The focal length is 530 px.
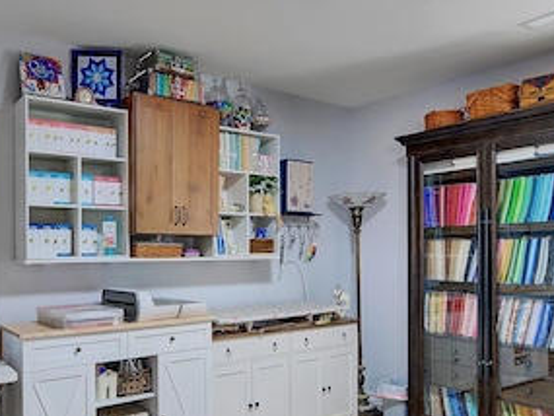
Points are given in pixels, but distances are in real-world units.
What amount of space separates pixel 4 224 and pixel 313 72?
225 centimetres

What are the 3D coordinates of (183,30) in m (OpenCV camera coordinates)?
(-0.54, -0.95, 3.04)

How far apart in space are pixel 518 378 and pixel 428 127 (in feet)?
5.58

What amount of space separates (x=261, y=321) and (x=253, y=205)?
0.81 metres

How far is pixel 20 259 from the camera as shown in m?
2.62

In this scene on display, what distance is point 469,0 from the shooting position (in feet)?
9.63

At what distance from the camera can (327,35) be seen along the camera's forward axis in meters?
3.25

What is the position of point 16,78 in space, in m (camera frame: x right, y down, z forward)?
(-1.44, -0.70, 2.86)

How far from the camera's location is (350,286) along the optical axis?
4538 mm

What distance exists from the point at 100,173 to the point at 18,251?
693mm

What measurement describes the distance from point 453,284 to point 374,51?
5.19 ft

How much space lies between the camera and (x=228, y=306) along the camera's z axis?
3772mm

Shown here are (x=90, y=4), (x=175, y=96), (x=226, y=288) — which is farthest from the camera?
(x=226, y=288)

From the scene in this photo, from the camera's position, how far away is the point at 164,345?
2760mm

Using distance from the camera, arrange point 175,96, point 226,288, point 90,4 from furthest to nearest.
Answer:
point 226,288 > point 175,96 > point 90,4

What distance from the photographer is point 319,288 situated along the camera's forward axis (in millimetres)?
4446

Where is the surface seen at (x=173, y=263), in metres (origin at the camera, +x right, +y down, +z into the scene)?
(-0.70, 0.38, 3.50)

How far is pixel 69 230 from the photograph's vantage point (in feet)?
9.11

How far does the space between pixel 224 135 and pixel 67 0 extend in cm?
129

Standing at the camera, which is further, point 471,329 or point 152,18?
point 471,329

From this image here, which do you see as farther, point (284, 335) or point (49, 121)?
point (284, 335)

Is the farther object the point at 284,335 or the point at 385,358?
the point at 385,358

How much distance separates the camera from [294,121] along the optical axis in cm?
434
